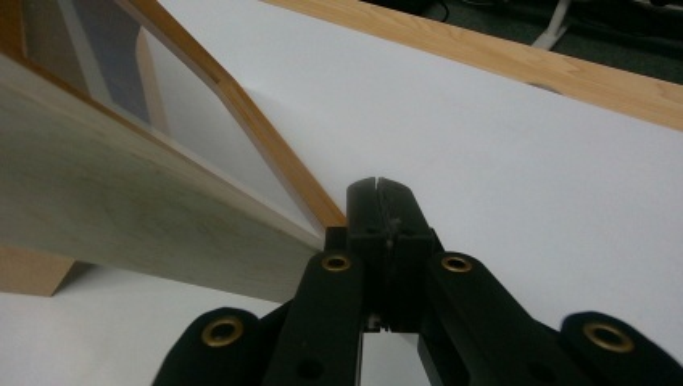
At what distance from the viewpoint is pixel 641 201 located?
22.0 cm

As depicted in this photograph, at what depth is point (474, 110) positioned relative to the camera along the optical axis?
0.932 feet

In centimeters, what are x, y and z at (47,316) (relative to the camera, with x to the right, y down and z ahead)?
(-16.8, 7.1, 19.9)

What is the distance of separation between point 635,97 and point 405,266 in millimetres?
355

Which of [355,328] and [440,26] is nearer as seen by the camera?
[355,328]

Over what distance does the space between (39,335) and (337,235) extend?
0.678 feet

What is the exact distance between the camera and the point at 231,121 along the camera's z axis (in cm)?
29.0

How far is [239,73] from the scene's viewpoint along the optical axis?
340 mm

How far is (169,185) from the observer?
0.079 m

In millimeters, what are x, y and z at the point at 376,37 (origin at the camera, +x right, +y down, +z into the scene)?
(37, -162, 364)

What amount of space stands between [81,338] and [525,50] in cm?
44.4

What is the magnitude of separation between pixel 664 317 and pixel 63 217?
254 mm

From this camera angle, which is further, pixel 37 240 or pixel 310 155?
pixel 310 155

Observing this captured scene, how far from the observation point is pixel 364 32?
0.410 m

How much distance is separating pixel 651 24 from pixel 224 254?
1976mm

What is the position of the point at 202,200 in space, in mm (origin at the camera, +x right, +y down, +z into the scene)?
(-33, 2, 84)

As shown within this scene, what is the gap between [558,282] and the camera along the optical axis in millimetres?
192

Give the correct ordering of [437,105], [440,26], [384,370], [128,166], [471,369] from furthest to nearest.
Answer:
1. [440,26]
2. [437,105]
3. [384,370]
4. [128,166]
5. [471,369]

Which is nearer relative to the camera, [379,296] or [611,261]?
[379,296]

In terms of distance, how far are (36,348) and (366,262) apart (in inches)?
8.41

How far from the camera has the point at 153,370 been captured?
17.7cm

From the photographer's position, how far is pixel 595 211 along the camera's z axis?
0.714 ft

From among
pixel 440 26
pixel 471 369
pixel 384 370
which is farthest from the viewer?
pixel 440 26
